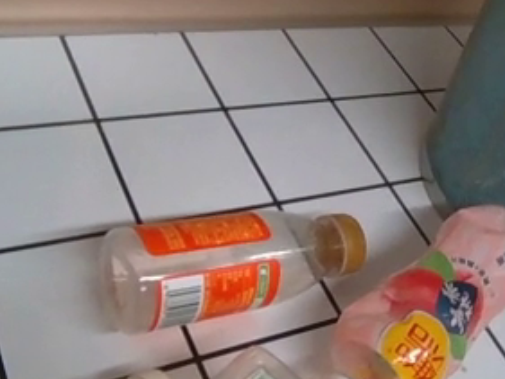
Hooking the pink bottle at (450, 302) and towing it leftward across the picture would take it which way, toward the centre or away from the centre? Toward the centre.
If the orange-labelled bottle at (221, 273) slides left in the image, does the sideways gap between it and the pink bottle at (450, 302) get smaller? No.
